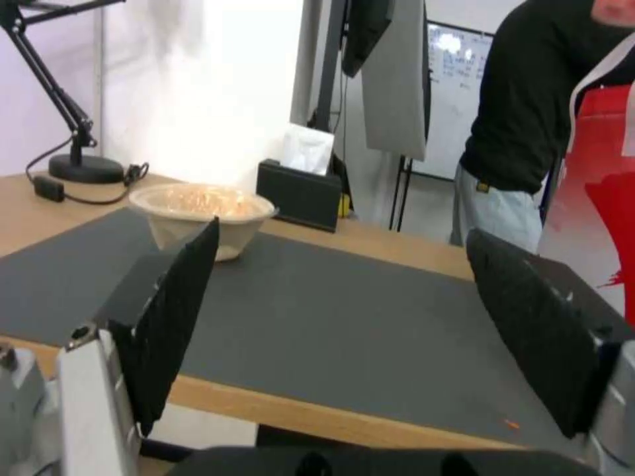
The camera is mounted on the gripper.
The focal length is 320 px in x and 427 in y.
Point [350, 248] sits 67 cm from the camera.
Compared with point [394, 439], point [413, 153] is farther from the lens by 164 cm.
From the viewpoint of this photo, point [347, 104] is 297 cm away.
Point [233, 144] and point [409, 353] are 68 cm apart.
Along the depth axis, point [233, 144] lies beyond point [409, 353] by 50 cm.
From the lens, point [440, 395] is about 33 cm away.
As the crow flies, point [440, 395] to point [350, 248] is 37 cm.
